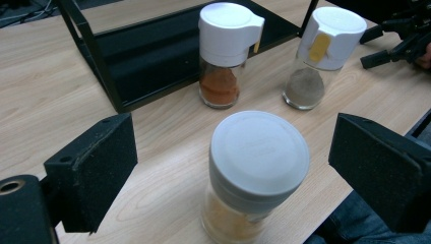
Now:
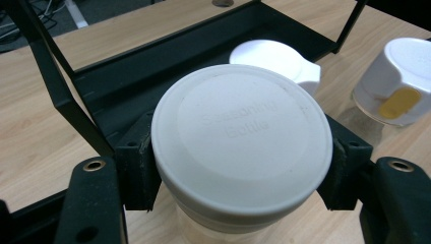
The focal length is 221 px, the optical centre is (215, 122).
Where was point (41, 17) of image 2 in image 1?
[41, 12]
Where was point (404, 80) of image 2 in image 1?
[319, 28]
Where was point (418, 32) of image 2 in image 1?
[371, 26]
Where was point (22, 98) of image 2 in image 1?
[34, 58]
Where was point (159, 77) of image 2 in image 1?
[151, 46]
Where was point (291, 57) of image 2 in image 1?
[245, 12]
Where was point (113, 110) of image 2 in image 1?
[111, 67]
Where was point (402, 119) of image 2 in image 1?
[326, 64]
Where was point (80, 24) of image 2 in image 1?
hidden
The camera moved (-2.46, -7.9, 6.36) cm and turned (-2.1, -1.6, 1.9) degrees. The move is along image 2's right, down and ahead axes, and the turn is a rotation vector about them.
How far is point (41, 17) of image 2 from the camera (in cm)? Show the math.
Match in image 1: (41, 12)
Lens distortion: small
Corrected for the turn = (41, 12) rotated by (2.1, 1.6, -1.9) degrees = (44, 10)
Shift in y = 10 - 17 = -7 px, too small to triangulate
Estimated depth ≈ 158.3 cm
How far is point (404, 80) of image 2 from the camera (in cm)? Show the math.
Match in image 1: (319, 28)
Lens distortion: small
Corrected for the turn = (319, 28) rotated by (2.1, 1.6, -1.9) degrees = (325, 13)
Shift in x = 325 - 404 = -79 px
Pixels from centre = 325 - 215 = 110 px
Depth = (focal length × move right - pixels from centre × move ahead) / shift = (221 × (-2.46) - 110 × 6.36) / (-79) = (-543.66 - 699.6) / (-79) = -1243.26 / (-79) = 15.7 cm
